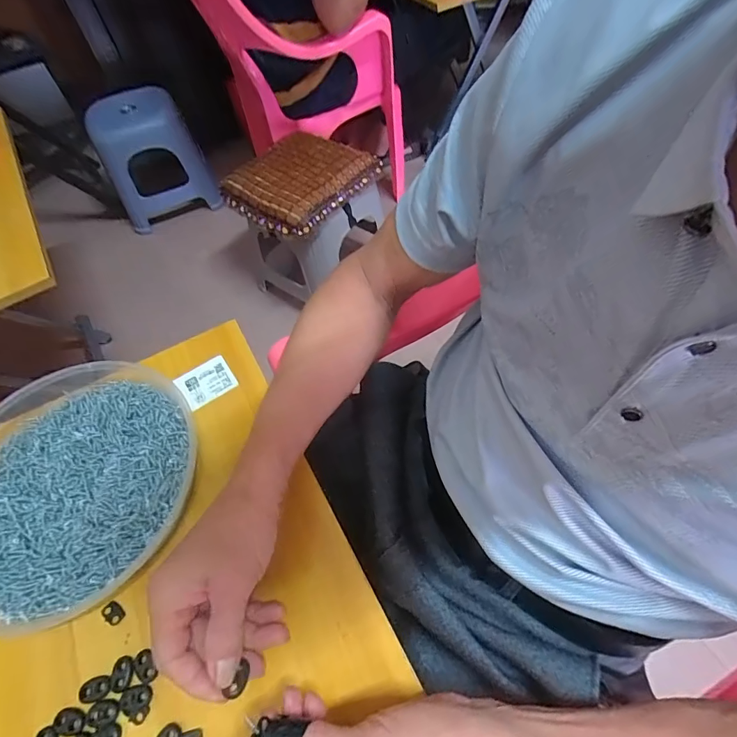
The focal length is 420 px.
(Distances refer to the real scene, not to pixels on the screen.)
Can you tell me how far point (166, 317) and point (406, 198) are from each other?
1.022 metres

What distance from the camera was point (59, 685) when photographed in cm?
30.8

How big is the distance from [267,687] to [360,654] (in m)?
0.070

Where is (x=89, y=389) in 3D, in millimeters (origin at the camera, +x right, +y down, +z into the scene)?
(-282, 21, 423)

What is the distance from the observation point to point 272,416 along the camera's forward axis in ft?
1.015

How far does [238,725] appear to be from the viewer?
29.0 cm

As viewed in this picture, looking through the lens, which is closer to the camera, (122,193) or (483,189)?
(483,189)

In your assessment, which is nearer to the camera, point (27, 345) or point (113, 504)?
point (113, 504)

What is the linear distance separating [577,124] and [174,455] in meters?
0.396

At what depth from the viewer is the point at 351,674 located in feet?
0.987

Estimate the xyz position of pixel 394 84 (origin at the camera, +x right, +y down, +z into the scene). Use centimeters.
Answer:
(6.9, -75.0, 110.7)

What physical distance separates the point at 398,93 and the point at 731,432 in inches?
48.86

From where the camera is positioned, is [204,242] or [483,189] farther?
[204,242]

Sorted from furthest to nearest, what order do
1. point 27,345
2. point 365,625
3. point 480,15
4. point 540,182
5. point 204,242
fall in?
point 204,242, point 480,15, point 27,345, point 365,625, point 540,182

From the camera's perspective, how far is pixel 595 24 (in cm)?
21.4

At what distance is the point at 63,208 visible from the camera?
1308 mm

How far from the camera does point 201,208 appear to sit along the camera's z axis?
1390 mm

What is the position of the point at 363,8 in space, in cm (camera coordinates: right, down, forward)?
(-1.2, -86.1, 100.0)

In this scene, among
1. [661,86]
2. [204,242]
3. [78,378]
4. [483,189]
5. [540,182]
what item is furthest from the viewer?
[204,242]

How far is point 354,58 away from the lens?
3.366 feet

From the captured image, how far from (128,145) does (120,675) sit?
1316 millimetres

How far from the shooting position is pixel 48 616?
309 mm

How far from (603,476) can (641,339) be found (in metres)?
0.093
